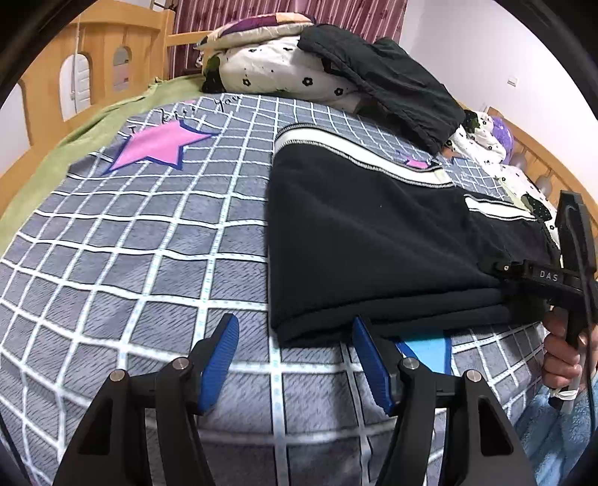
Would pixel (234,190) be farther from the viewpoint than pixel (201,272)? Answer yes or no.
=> yes
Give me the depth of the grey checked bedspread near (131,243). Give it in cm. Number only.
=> 15.0
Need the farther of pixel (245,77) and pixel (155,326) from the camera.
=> pixel (245,77)
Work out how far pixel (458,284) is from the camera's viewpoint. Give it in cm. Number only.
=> 13.7
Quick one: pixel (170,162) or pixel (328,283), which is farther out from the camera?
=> pixel (170,162)
